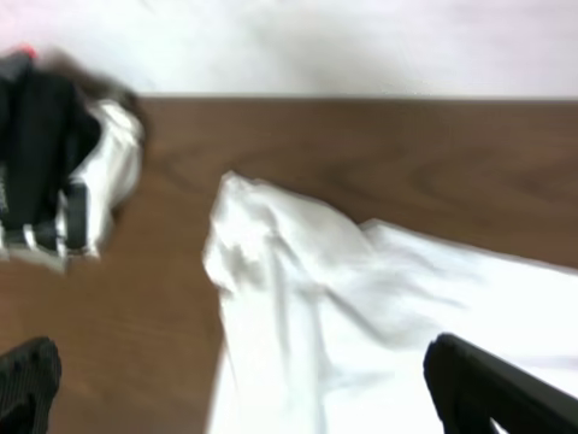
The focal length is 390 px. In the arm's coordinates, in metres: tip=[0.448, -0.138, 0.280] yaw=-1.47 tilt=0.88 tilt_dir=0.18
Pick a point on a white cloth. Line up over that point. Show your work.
White cloth: pixel (343, 293)
Spot straight below the gripper: (269, 381)
Gap right in the picture ~ 0.071 m
Gap up in the picture ~ 0.078 m
Picture right, in the arm's axes = (cos(yaw), sin(yaw)) = (cos(-1.47), sin(-1.47)) = (0.101, -0.995)
Picture up, in the arm's axes = (-sin(yaw), cos(yaw)) = (0.995, 0.101)
Move = gap right * picture right + gap up * picture up = 0.071 * (0.101, -0.995) + 0.078 * (0.995, 0.101) = (0.085, -0.063) m
Goal = tip + move = (0.448, -0.138) + (0.085, -0.063) = (0.533, -0.201) m
Distance to move = sqrt(0.085**2 + (-0.063)**2) = 0.106 m
Lined up before moving (within 0.02 m)? 0.106 >= 0.02, so no
